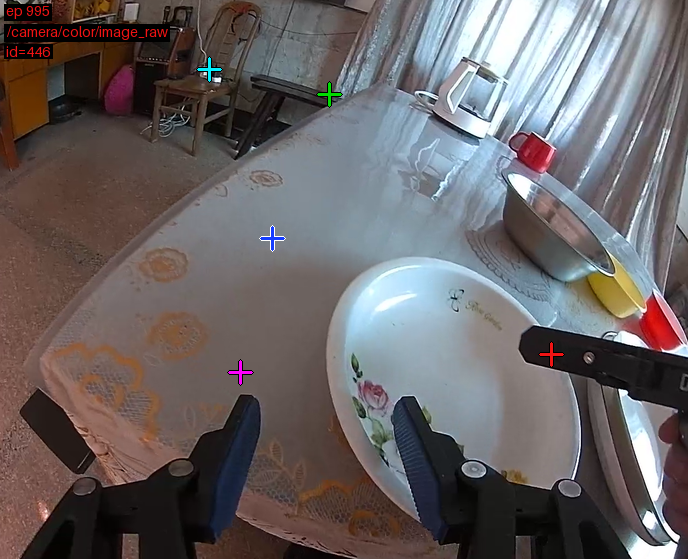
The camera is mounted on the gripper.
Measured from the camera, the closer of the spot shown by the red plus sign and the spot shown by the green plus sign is the spot shown by the red plus sign.
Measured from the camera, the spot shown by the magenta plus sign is 136 mm away.
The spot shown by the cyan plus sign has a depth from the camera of 1687 mm.
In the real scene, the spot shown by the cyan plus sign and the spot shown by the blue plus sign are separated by 2114 mm, point to point.
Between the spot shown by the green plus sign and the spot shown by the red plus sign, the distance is 2064 mm.
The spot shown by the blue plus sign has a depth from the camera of 205 mm.
